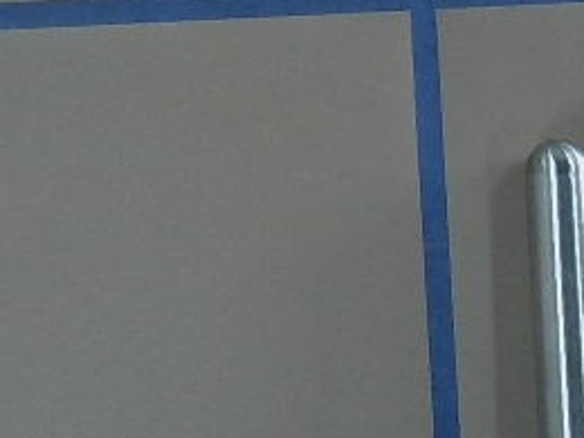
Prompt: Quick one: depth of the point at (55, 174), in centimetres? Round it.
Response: 39cm.

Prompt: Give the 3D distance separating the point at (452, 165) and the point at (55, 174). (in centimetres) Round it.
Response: 14cm.

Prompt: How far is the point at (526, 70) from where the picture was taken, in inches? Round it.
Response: 15in.

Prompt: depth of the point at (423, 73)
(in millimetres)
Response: 383mm.

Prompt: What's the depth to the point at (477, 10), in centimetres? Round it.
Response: 38cm.

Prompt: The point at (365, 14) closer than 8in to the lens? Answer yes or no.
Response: No.

